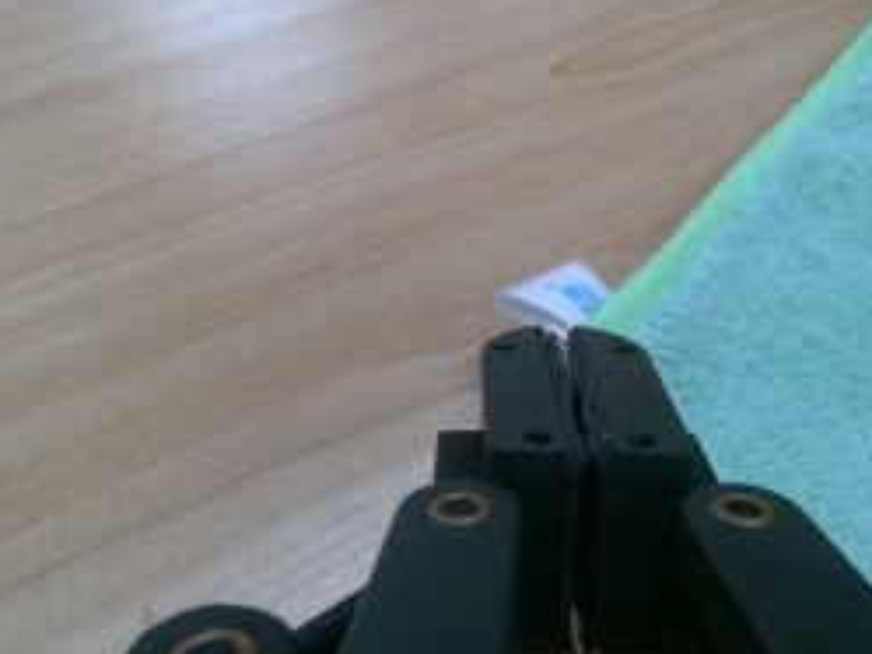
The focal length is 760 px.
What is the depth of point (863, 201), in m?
0.189
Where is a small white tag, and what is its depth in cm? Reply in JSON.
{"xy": [551, 302], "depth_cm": 16.1}
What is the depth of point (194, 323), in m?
0.151
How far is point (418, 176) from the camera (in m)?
0.176
